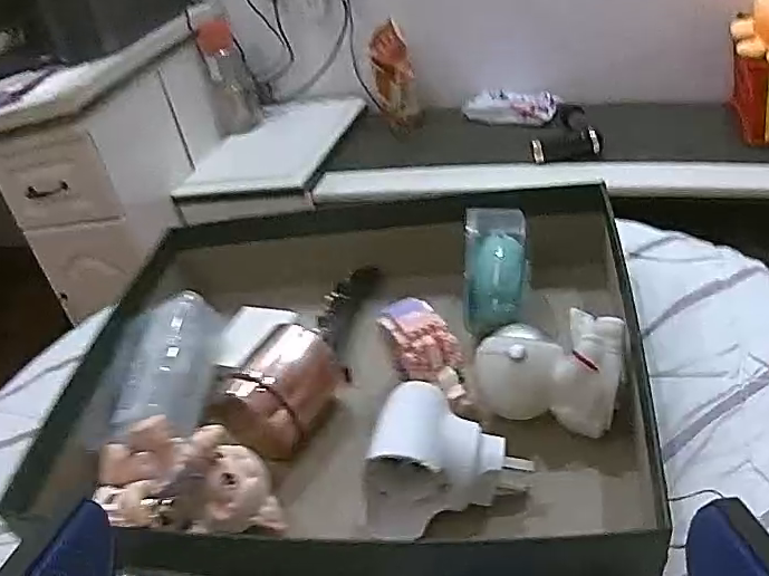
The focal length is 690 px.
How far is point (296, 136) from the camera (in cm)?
139.2
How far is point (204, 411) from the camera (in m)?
0.324
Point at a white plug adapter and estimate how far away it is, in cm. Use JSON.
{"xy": [436, 452], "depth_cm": 25.9}
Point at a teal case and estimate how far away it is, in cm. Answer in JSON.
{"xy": [498, 260], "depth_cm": 35.3}
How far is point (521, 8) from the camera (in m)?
1.280
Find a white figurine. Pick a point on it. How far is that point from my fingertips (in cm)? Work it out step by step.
Where the fingertips would meet: pixel (400, 500), depth: about 12.9 cm
White figurine: pixel (585, 392), depth: about 28.3 cm
Ahead = object depth - fingertip depth = 28.3 - 12.9 = 15.4 cm
Right of the fingertips: about 8.0 cm
Down from the fingertips: about -0.2 cm
Total distance = sqrt(ahead^2 + right^2 + down^2) = sqrt(15.4^2 + 8.0^2 + (-0.2)^2) = 17.4 cm
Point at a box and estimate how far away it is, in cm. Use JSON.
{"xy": [364, 567], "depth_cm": 22.9}
